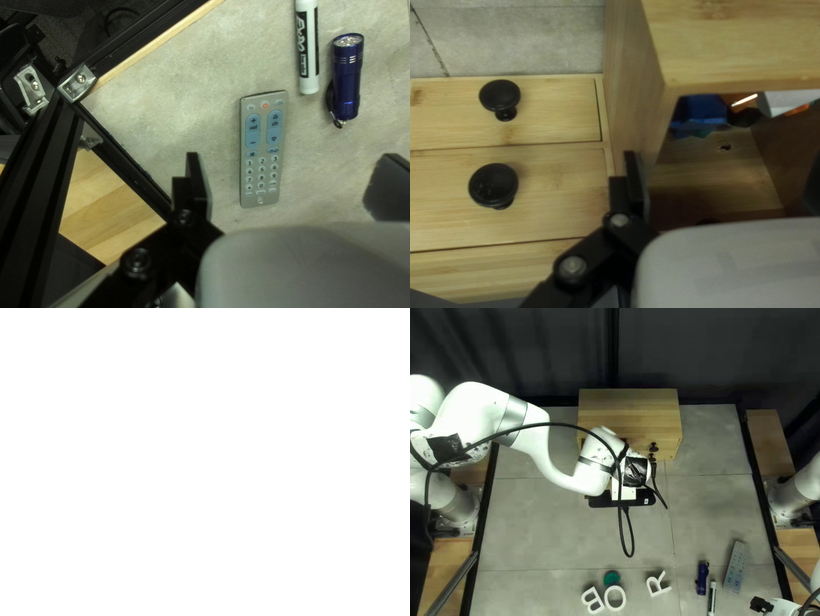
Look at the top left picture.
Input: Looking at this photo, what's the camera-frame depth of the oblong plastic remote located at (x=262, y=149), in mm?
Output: 335 millimetres from the camera.
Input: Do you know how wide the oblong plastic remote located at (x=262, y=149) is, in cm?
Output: Close to 4.8 centimetres.
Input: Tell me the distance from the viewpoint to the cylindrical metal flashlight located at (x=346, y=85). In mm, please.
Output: About 300 millimetres.
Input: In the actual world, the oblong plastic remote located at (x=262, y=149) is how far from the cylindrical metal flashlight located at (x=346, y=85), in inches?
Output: Close to 4.0 inches.
